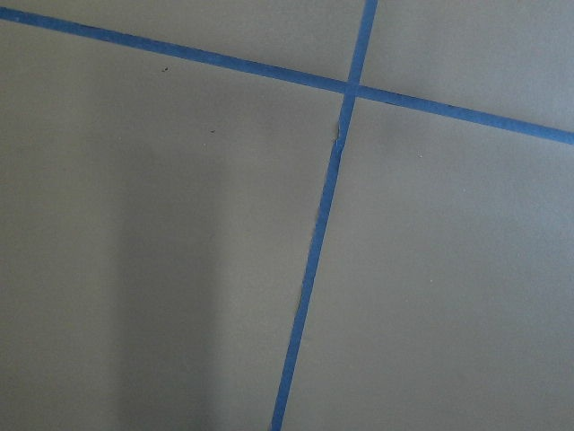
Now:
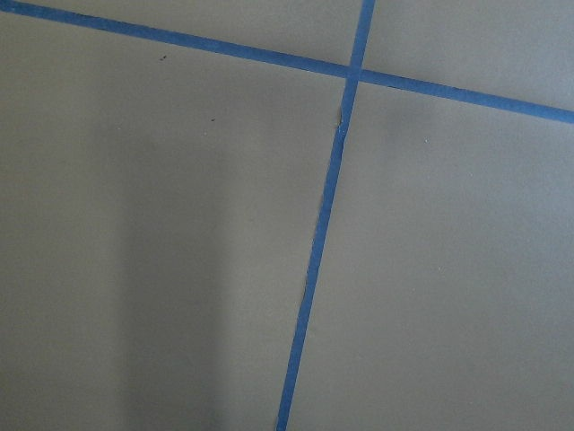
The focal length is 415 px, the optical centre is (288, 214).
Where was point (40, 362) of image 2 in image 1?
[36, 367]
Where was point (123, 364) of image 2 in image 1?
[119, 370]
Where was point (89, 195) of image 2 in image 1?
[88, 203]
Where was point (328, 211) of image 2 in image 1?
[324, 223]
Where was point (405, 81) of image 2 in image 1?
[402, 97]
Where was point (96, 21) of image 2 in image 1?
[99, 33]
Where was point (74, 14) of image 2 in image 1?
[78, 25]
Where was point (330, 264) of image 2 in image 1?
[325, 275]
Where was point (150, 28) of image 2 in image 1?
[152, 40]
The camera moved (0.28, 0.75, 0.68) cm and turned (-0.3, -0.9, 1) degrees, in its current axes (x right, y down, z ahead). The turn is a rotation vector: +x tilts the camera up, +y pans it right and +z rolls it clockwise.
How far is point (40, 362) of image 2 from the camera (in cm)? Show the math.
Same point in image 1: (36, 367)
Lens distortion: small
With the camera's turn undone = (36, 367) rotated by (0.3, 0.9, -1) degrees = (48, 367)
Parallax in x = 48 − 40 = 8 px, too small to triangulate
Estimated depth ≈ 37.7 cm
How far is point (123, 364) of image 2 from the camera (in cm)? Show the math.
Same point in image 1: (119, 370)
Lens distortion: small
With the camera's turn undone = (119, 370) rotated by (0.3, 0.9, -1) degrees = (130, 369)
Parallax in x = 130 − 123 = 7 px, too small to triangulate
Estimated depth ≈ 37.7 cm
